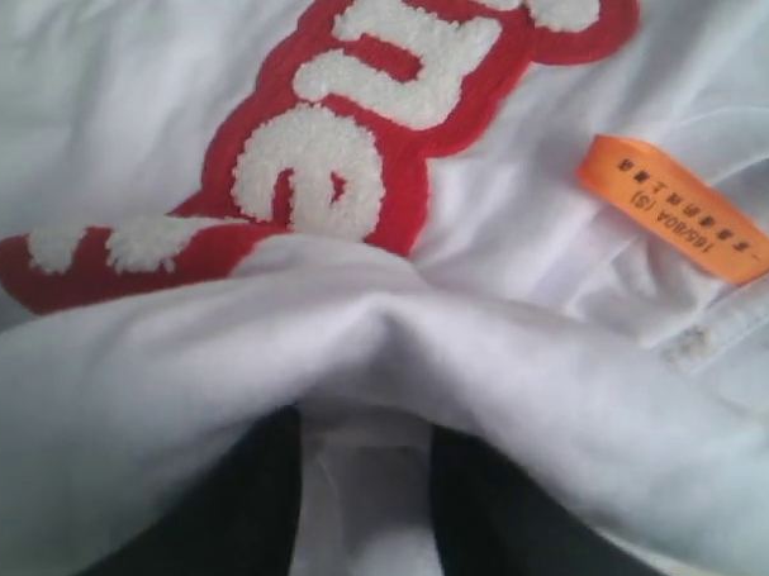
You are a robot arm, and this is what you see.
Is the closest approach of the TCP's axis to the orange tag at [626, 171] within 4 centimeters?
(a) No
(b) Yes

a

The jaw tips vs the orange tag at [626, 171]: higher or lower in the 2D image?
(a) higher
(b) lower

b

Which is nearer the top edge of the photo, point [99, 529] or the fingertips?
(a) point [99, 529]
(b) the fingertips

b

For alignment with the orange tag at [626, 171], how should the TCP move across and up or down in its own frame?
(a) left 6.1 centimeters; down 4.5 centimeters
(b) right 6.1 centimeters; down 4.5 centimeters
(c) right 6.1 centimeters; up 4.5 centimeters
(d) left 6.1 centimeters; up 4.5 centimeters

c

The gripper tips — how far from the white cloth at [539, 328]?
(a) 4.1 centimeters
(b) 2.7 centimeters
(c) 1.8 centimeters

a

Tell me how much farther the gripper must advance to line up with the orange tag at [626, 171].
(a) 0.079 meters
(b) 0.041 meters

b

